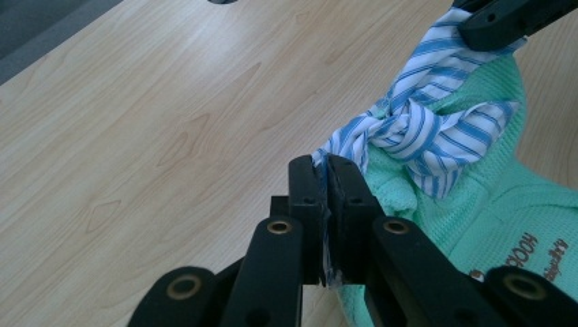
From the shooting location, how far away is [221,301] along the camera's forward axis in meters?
0.06

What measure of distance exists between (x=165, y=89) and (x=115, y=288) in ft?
0.56

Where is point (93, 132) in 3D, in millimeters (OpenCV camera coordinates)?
(-170, -27, 255)

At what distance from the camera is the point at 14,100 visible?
0.896 ft

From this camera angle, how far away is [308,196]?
3.12 inches

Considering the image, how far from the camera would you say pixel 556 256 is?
194 mm

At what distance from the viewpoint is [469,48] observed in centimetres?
10.9

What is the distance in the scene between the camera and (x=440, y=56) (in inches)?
4.33

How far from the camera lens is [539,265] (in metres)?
0.19

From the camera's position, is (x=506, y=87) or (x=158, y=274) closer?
(x=506, y=87)

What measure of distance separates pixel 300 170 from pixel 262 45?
9.19 inches

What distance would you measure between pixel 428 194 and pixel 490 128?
0.128 ft

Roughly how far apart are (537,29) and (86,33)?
37.4 cm

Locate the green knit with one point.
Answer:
(492, 205)

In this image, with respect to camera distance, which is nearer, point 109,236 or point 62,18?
point 109,236

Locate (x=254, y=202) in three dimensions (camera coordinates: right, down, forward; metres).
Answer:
(-0.026, 0.029, 0.223)

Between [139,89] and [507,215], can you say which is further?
[139,89]

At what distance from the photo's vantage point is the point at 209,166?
0.24m
